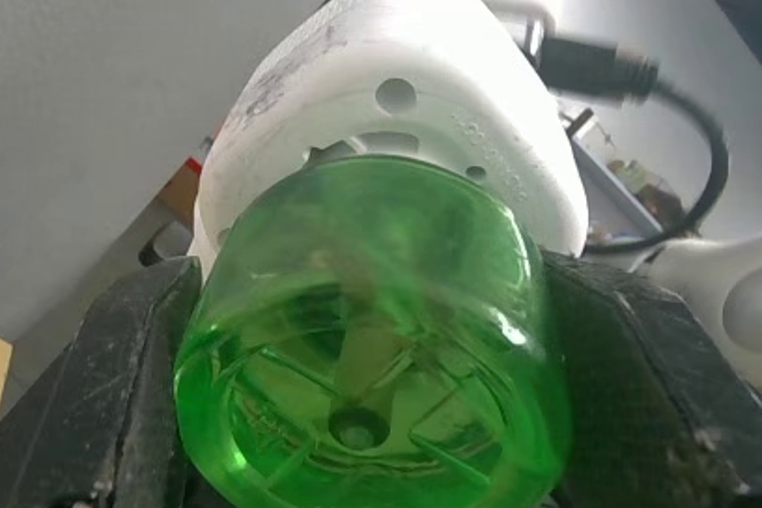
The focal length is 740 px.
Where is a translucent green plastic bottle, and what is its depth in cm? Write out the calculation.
Location: (370, 393)
Edge pixels: (176, 390), (550, 327)
Size in pixels = sqrt((550 - 176)**2 + (390 - 327)**2) = 379 px
Actual size ~ 4.2 cm
Depth = focal length * actual size / size in pixels = 740 * 4.2 / 379 = 8.2 cm
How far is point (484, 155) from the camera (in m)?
0.109
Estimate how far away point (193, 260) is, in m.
0.098
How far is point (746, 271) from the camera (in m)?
0.274
